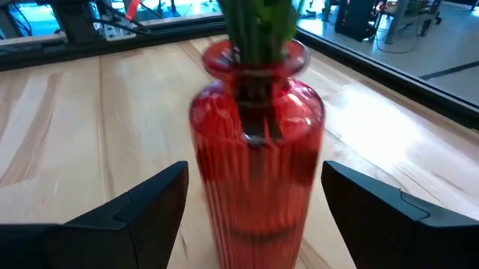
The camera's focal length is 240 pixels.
how far left-right is the red vase at pixel 255,161 relative to the hand
Answer:
5 mm left
Need the vertical delta between the gripper's pointing axis and the red vase at pixel 255,161 in end-effector coordinates.
Answer:
20 mm up
